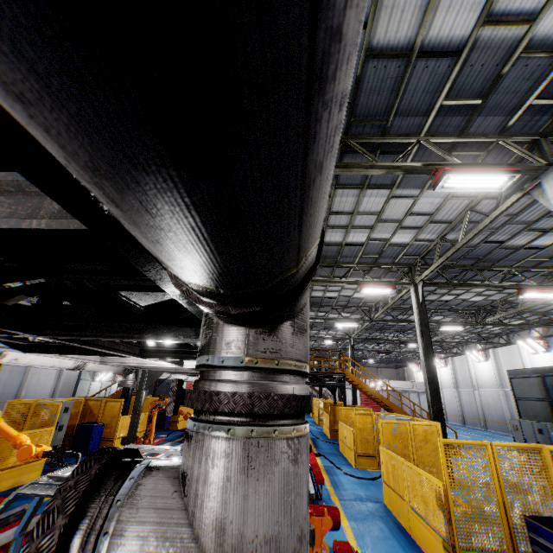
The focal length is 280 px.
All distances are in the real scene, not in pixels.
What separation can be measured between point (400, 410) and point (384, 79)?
17.3m

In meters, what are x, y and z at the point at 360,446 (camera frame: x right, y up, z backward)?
(3.77, -7.60, -12.38)

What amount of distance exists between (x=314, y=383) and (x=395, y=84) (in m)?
15.8

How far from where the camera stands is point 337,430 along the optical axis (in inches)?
773

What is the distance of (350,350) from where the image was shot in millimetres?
26953

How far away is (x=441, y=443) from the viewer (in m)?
5.48

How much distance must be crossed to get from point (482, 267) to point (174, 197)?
16855mm

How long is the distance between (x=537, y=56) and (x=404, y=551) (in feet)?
33.8

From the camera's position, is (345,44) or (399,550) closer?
(345,44)

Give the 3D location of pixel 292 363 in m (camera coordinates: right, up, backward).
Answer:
(0.06, -0.33, -1.07)

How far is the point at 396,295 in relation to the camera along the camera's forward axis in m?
18.3

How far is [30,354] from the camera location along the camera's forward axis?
4.95 meters

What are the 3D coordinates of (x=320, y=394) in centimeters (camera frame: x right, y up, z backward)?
(622, -1682, -3944)

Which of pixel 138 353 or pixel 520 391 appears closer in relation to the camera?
pixel 138 353

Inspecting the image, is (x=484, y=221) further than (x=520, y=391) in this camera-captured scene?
No

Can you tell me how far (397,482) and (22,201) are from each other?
9720 mm

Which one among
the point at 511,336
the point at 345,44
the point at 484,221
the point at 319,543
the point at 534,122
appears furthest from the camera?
the point at 511,336

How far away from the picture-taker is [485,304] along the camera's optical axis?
19.3m

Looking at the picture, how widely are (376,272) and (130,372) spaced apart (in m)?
12.4

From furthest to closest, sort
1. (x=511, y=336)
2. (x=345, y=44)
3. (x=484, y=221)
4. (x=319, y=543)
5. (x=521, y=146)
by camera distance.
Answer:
(x=511, y=336)
(x=484, y=221)
(x=521, y=146)
(x=319, y=543)
(x=345, y=44)

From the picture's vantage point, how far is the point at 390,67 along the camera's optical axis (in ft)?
18.5

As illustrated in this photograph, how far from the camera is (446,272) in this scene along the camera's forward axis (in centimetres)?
1467

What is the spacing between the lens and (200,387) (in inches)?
41.2
